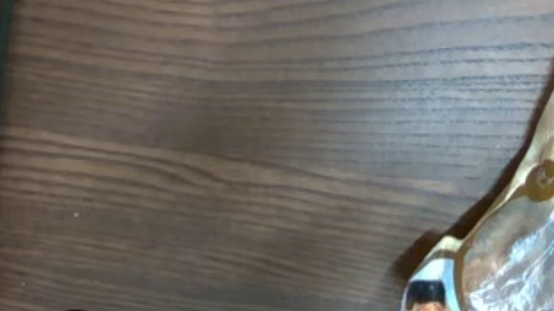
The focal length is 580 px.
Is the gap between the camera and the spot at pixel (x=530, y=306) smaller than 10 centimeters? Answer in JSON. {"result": false}
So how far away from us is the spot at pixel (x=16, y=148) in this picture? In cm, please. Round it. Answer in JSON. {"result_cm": 35}
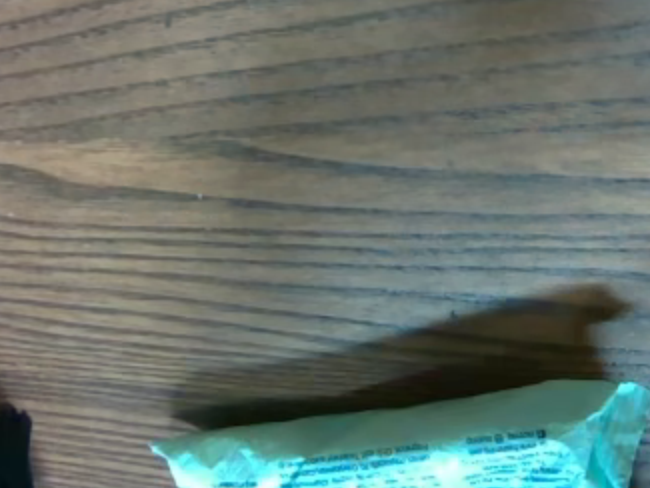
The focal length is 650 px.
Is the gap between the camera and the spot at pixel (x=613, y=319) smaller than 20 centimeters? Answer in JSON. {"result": true}
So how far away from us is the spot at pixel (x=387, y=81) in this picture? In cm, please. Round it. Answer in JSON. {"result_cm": 14}
